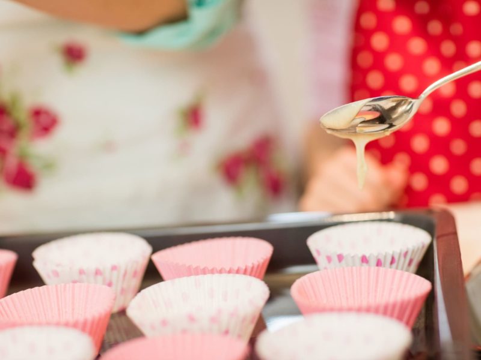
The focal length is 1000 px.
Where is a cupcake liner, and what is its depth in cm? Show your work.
Position in the image: (362, 292)
Edges: (290, 290), (426, 294)
Size in pixels = sqrt((426 - 290)**2 + (294 - 290)**2) = 136 px
Actual size ~ 6.7 cm
Distance = focal length * actual size / size in pixels = 1000 * 6.7 / 136 = 49.3 cm
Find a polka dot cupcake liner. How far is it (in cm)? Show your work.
Position in the image: (200, 306)
Edges: (127, 311), (266, 300)
Size in pixels = sqrt((266 - 127)**2 + (311 - 300)**2) = 139 px
Actual size ~ 6.9 cm
Distance = focal length * actual size / size in pixels = 1000 * 6.9 / 139 = 49.6 cm
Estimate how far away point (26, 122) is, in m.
0.74
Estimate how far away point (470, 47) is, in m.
0.74
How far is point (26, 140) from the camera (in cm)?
74.3
